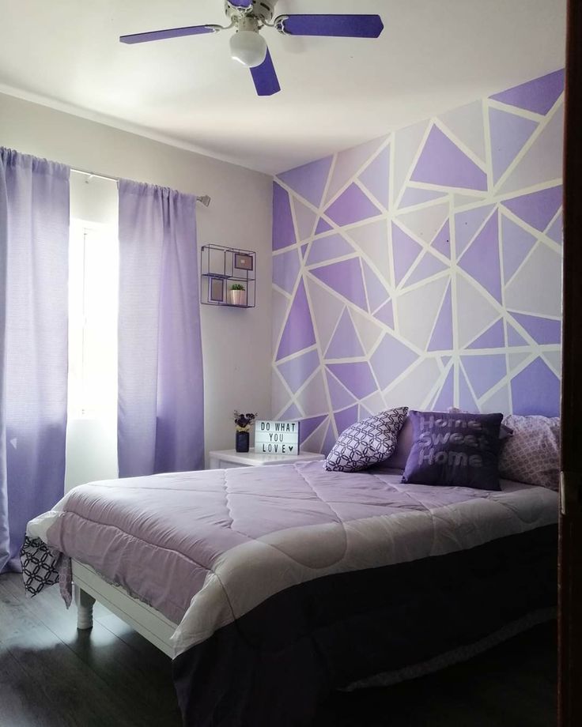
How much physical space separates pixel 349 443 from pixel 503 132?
1.88m

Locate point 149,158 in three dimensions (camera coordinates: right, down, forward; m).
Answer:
(-0.94, -1.37, 4.00)

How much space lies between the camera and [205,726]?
1476 millimetres

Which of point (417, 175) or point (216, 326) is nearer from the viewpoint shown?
point (417, 175)

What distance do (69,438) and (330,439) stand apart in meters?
1.73

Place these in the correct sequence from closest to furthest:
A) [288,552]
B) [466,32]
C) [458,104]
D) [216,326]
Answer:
[288,552]
[466,32]
[458,104]
[216,326]

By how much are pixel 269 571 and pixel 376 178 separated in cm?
297

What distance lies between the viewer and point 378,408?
388 cm

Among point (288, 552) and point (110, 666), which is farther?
point (110, 666)

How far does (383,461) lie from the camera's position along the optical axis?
321 cm

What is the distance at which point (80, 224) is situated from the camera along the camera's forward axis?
12.4 feet

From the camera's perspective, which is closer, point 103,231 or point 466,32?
point 466,32

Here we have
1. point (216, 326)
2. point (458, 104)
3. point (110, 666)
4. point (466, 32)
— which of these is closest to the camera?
point (110, 666)

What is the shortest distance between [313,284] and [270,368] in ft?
2.54

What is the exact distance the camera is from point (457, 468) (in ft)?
8.99

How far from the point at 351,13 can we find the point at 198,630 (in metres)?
2.48

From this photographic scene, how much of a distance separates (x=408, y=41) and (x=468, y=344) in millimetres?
1588

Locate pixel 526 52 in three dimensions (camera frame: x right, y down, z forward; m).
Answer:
(1.12, -1.48, 2.85)

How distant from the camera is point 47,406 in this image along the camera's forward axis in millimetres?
3420

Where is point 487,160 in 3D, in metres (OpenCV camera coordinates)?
(1.09, -1.13, 3.33)

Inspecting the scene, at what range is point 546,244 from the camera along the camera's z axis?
3.06 metres

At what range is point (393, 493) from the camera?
100 inches

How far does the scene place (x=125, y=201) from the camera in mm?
3787
